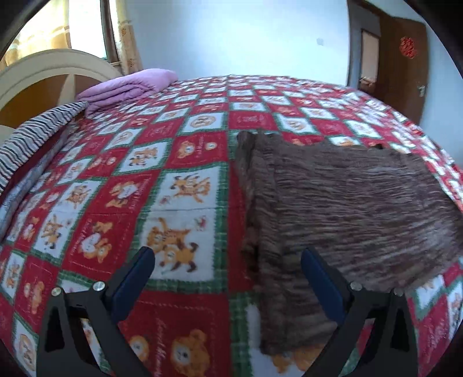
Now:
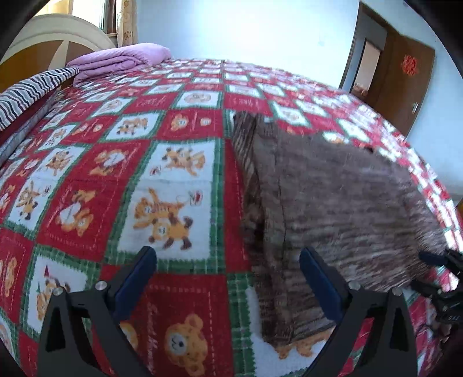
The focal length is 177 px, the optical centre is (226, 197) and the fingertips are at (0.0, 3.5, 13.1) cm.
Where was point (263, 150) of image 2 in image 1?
[261, 165]
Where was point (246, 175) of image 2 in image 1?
[247, 196]
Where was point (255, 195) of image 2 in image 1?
[253, 215]
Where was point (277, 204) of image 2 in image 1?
[272, 215]
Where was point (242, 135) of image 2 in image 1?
[244, 156]
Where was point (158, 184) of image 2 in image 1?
[167, 213]
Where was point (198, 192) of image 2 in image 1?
[203, 218]
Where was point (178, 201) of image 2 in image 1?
[185, 227]
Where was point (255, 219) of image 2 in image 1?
[254, 242]
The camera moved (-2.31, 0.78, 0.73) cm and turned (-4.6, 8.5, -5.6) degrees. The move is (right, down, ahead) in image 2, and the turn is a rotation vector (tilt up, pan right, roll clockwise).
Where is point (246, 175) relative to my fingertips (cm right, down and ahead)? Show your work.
Match in image 1: (247, 196)
Lens distortion: small
Corrected for the turn = (247, 196) rotated by (4.6, -8.5, 5.6) degrees = (221, 183)
Shift in x = 221 - 246 = -25 px
Pixels from centre = 221 - 226 = -5 px
Depth = (focal length * move right - pixels from centre * move ahead) / shift = (177 * (-2.31) - (-5) * 0.73) / (-25) = (-408.87 - (-3.65)) / (-25) = -405.22 / (-25) = 16.2 cm
Right of the camera = (x - centre x) * depth / focal length = (246 - 226) * 16.2 / 177 = 1.8 cm
Down from the camera = (y - centre y) * depth / focal length = (175 - 197) * 16.2 / 177 = -2.0 cm
Offset = (right, down, depth) - fingertips = (1.8, -2.0, 16.2) - (0.0, 3.5, 13.1) = (1.8, -5.5, 3.1) cm
Is that point where the fingertips would close? no
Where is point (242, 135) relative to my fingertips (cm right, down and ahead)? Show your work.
Match in image 1: (244, 156)
Lens distortion: small
Corrected for the turn = (244, 156) rotated by (4.6, -8.5, 5.6) degrees = (222, 142)
Shift in x = 222 - 242 = -20 px
Pixels from centre = 222 - 226 = -4 px
Depth = (focal length * move right - pixels from centre * move ahead) / shift = (177 * (-2.31) - (-4) * 0.73) / (-20) = (-408.87 - (-2.92)) / (-20) = -405.95 / (-20) = 20.3 cm
Right of the camera ~ 1.9 cm
Down from the camera ~ -7.4 cm
Offset = (right, down, depth) - fingertips = (1.9, -7.4, 20.3) - (0.0, 3.5, 13.1) = (1.9, -10.9, 7.2) cm
Is that point where the fingertips would close? no
